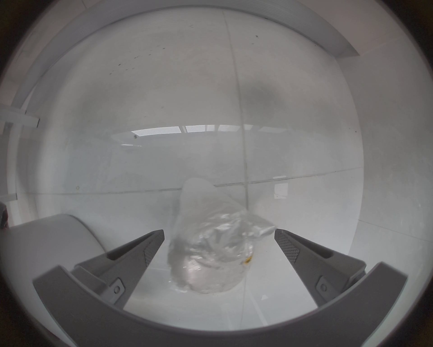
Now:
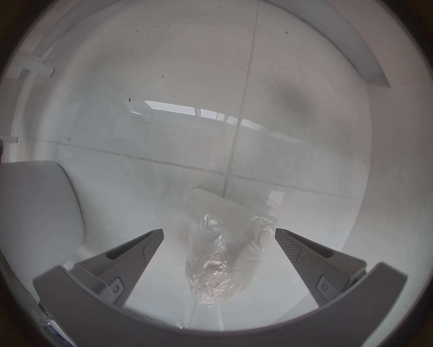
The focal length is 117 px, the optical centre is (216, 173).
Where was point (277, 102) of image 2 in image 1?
[268, 105]
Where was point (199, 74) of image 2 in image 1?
[195, 96]
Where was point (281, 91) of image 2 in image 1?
[269, 94]
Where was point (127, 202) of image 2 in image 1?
hidden
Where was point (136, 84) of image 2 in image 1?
[136, 118]
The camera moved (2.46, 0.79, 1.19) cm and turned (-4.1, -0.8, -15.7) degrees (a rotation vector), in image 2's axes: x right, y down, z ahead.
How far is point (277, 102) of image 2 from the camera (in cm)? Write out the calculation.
In image 1: (268, 105)
Lens distortion: too large to triangulate
Depth by eye ≈ 13.7 cm
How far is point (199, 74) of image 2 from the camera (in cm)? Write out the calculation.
In image 1: (195, 96)
Lens distortion: too large to triangulate
Depth by eye ≈ 11.9 cm
